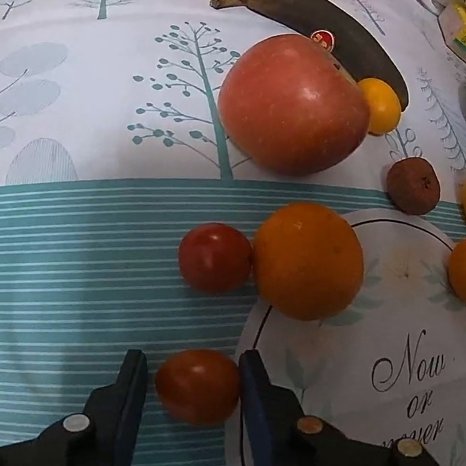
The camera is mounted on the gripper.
Does the dark red tomato near (215,256) have a width larger than 5 centimetres? Return JSON. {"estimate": false}
ok so the dark red tomato near (215,256) and the dark banana near (291,5), which one is further away from the camera in this shot
Return JSON. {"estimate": "dark banana"}
